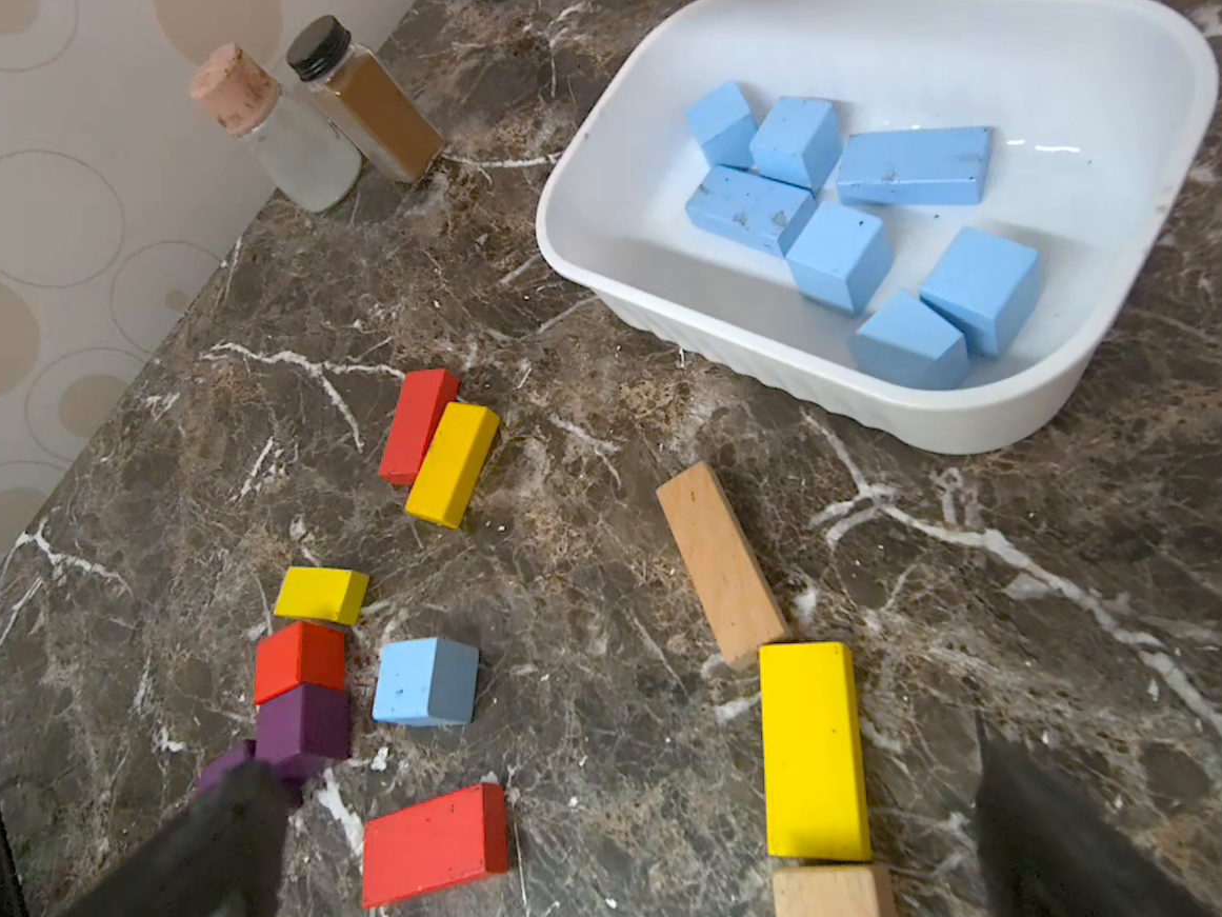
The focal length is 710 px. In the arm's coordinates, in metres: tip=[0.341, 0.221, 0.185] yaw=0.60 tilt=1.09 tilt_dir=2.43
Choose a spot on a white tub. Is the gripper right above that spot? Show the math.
White tub: at (1089, 76)
Going straight down, the gripper lands at: (858, 843)
Gap right in the image ≈ 0.129 m
Gap up in the image ≈ 0.231 m
Image right, in the arm's axes = (cos(yaw), sin(yaw)) = (cos(0.60), sin(0.60)) = (0.825, 0.565)
Image up, in the arm's axes = (-sin(yaw), cos(yaw)) = (-0.565, 0.825)
Move = gap right · image right + gap up · image up = 0.129 · (0.825, 0.565) + 0.231 · (-0.565, 0.825) = (-0.024, 0.263) m
Target = tip + move = (0.341, 0.221) + (-0.024, 0.263) = (0.317, 0.484) m
Distance to move = √((-0.024)² + 0.263²) = 0.264 m
Lined up (within 0.02 m)? 0.264 ≥ 0.02, so no
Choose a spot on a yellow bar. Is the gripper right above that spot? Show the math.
Yellow bar: at (816, 804)
Going straight down, the gripper lands at: (858, 843)
Gap right in the image ≈ -0.011 m
Gap up in the image ≈ 0.010 m
Image right, in the arm's axes = (cos(yaw), sin(yaw)) = (cos(0.60), sin(0.60)) = (0.825, 0.565)
Image up, in the arm's axes = (-sin(yaw), cos(yaw)) = (-0.565, 0.825)
Move = gap right · image right + gap up · image up = -0.011 · (0.825, 0.565) + 0.010 · (-0.565, 0.825) = (-0.015, 0.002) m
Target = tip + move = (0.341, 0.221) + (-0.015, 0.002) = (0.326, 0.223) m
Distance to move = √((-0.015)² + 0.002²) = 0.015 m
Lined up (within 0.02 m)? 0.015 < 0.02, so yes
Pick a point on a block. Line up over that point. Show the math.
Block: at (725, 572)
Going straight down, the gripper lands at: (858, 843)
Gap right in the image ≈ -0.036 m
Gap up in the image ≈ 0.084 m
Image right, in the arm's axes = (cos(yaw), sin(yaw)) = (cos(0.60), sin(0.60)) = (0.825, 0.565)
Image up, in the arm's axes = (-sin(yaw), cos(yaw)) = (-0.565, 0.825)
Move = gap right · image right + gap up · image up = -0.036 · (0.825, 0.565) + 0.084 · (-0.565, 0.825) = (-0.077, 0.049) m
Target = tip + move = (0.341, 0.221) + (-0.077, 0.049) = (0.264, 0.270) m
Distance to move = √((-0.077)² + 0.049²) = 0.091 m
Lined up before moving (within 0.02 m)? 0.091 ≥ 0.02, so no
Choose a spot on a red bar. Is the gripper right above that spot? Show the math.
Red bar: at (431, 387)
Going straight down, the gripper lands at: (858, 843)
Gap right in the image ≈ -0.200 m
Gap up in the image ≈ 0.205 m
Image right, in the arm's axes = (cos(yaw), sin(yaw)) = (cos(0.60), sin(0.60)) = (0.825, 0.565)
Image up, in the arm's axes = (-sin(yaw), cos(yaw)) = (-0.565, 0.825)
Move = gap right · image right + gap up · image up = -0.200 · (0.825, 0.565) + 0.205 · (-0.565, 0.825) = (-0.281, 0.056) m
Target = tip + move = (0.341, 0.221) + (-0.281, 0.056) = (0.060, 0.277) m
Distance to move = √((-0.281)² + 0.056²) = 0.287 m
Lined up (within 0.02 m)? 0.287 ≥ 0.02, so no
